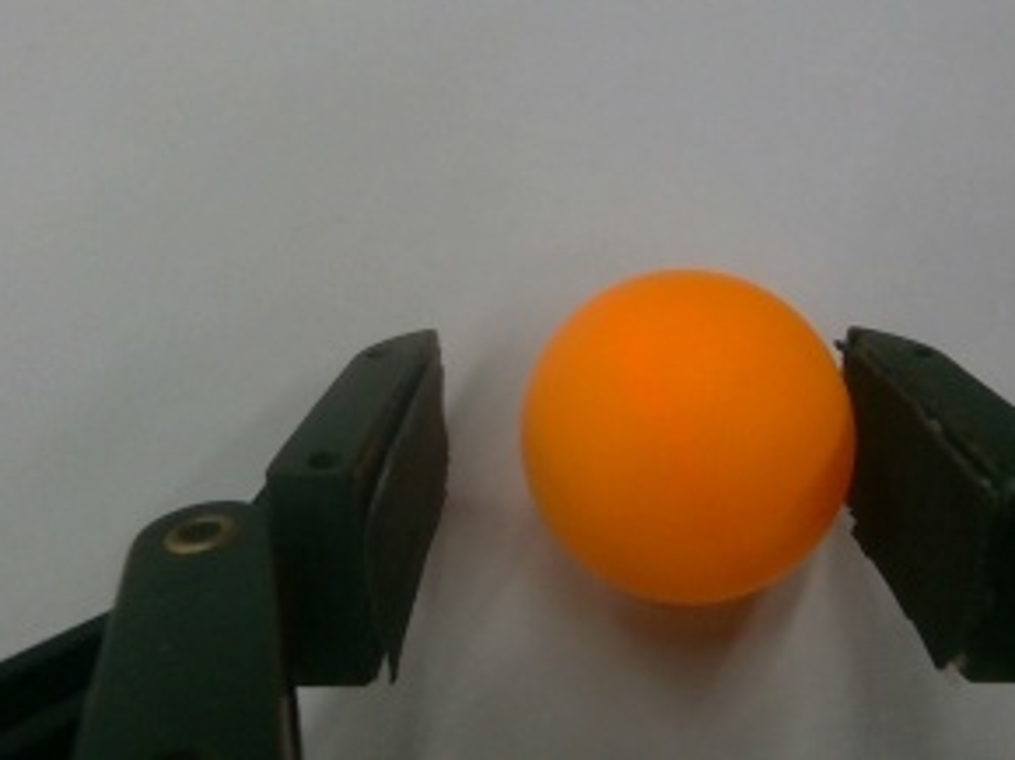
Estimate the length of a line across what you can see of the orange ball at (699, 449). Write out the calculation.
True size ≈ 3.7 cm
Edges: (569, 319), (804, 554)
Size in the image = √((804 − 569)² + (554 − 319)²) = 332 px
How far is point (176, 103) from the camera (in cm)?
14.0
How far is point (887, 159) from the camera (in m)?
0.153
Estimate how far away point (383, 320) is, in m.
0.121
